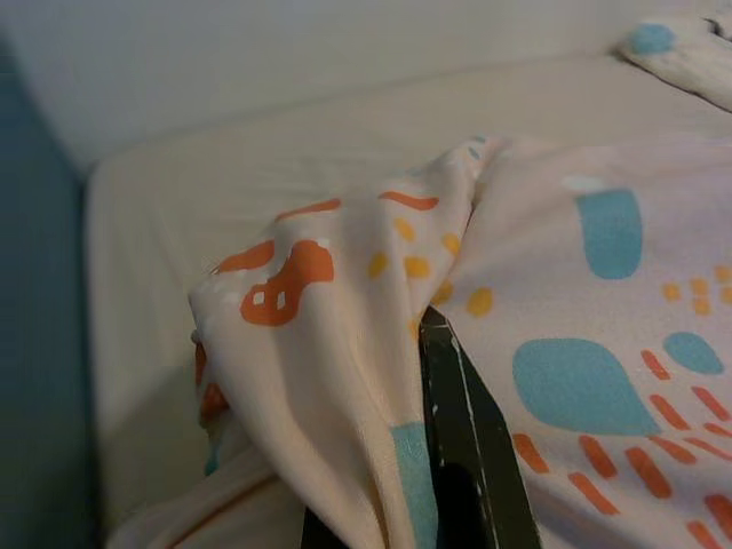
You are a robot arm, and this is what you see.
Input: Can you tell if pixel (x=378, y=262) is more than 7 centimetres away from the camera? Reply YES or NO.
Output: YES
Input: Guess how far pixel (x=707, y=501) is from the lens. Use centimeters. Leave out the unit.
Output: 8.5
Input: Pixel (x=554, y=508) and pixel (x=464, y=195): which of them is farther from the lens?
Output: pixel (x=464, y=195)
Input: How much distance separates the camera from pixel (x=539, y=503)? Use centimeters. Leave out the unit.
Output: 8.1
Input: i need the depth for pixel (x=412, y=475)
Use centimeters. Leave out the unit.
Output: 6.9
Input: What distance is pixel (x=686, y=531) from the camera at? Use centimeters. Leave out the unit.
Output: 8.0
